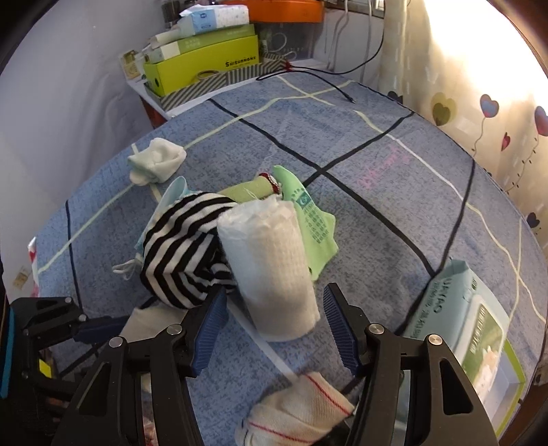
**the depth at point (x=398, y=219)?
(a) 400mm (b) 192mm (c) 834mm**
b

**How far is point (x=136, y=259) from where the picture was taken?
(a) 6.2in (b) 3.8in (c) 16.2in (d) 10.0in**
a

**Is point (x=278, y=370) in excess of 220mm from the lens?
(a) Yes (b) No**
b

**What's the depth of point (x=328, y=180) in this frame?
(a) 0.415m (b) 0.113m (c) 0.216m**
c

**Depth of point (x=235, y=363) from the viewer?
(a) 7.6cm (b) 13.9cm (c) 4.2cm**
b

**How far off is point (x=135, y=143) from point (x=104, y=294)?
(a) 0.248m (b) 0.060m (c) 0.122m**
a

